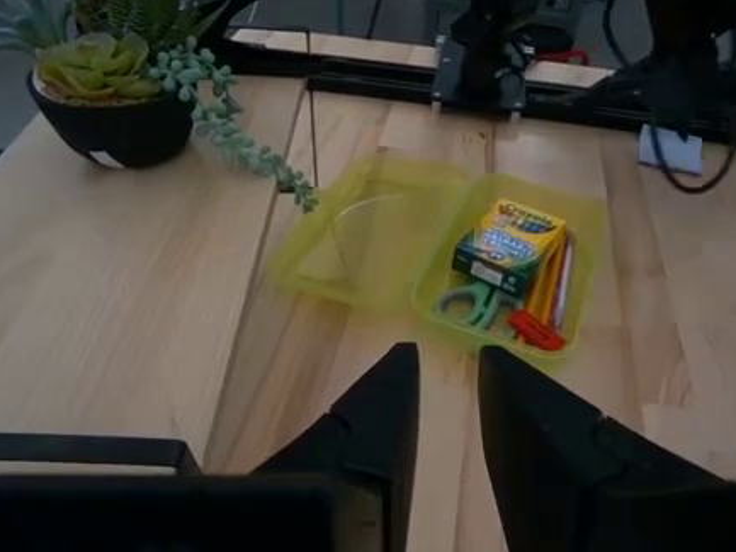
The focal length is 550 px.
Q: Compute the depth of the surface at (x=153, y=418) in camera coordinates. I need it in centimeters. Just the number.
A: 25.7
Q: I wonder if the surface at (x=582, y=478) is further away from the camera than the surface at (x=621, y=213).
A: No
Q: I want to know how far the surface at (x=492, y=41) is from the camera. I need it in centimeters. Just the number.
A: 69.1
